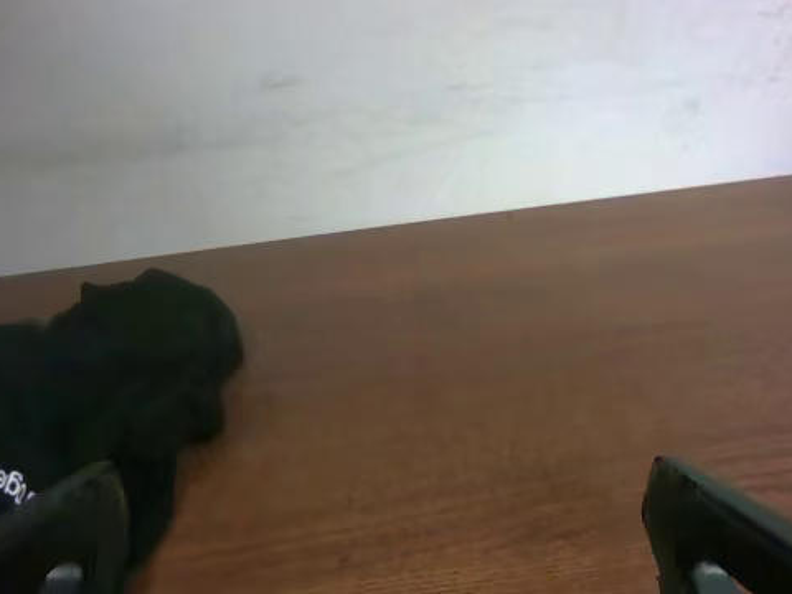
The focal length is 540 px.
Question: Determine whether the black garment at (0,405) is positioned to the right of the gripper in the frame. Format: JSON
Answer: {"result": false}

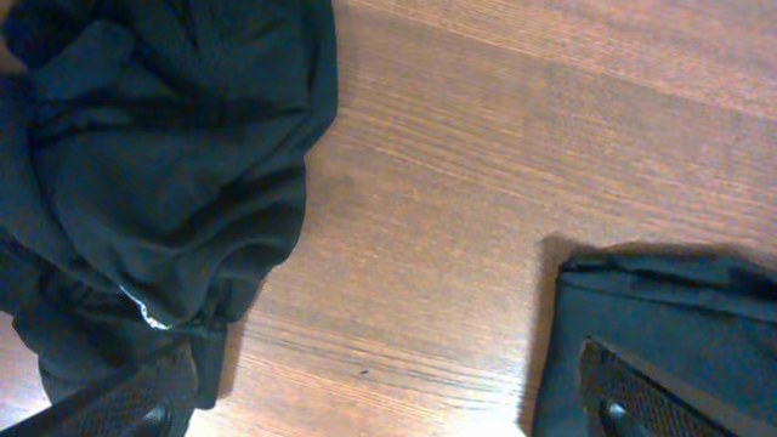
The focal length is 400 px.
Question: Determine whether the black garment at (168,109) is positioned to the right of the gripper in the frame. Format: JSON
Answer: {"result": false}

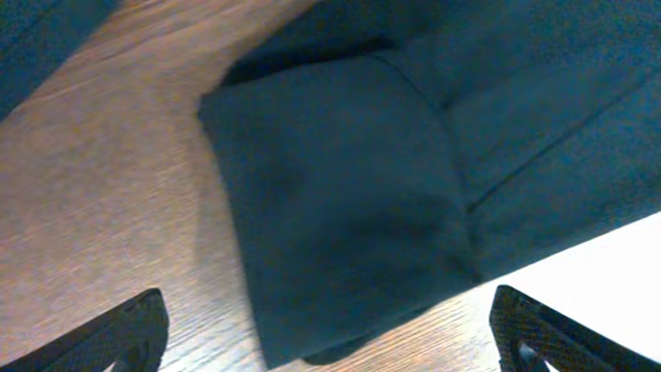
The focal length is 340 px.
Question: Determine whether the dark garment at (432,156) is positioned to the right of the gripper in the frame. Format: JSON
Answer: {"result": true}

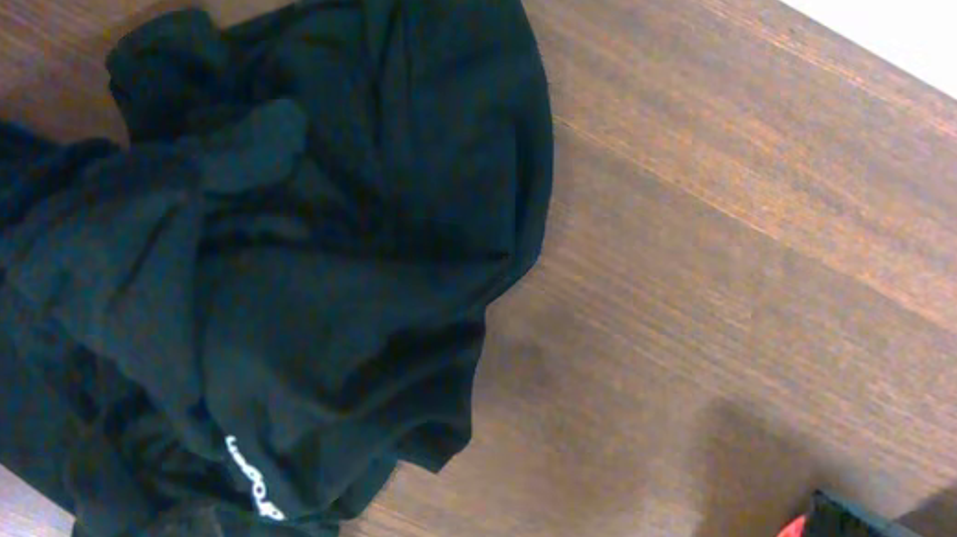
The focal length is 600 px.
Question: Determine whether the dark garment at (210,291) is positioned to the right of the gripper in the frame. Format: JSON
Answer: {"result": false}

